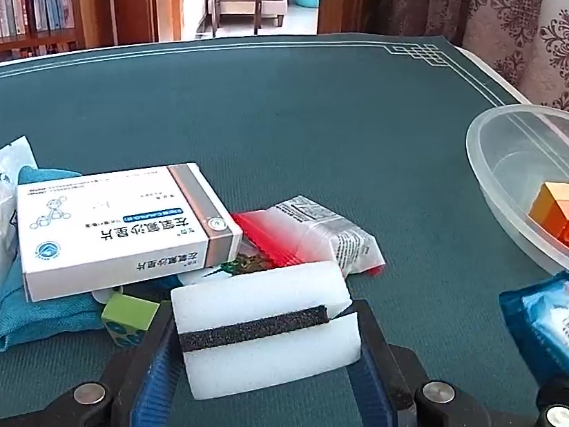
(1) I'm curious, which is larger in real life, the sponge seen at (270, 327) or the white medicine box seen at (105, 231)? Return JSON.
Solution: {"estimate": "white medicine box"}
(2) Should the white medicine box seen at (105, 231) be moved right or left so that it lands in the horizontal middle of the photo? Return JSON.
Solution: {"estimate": "right"}
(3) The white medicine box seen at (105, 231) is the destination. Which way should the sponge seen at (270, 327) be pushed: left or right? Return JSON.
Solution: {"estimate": "left"}
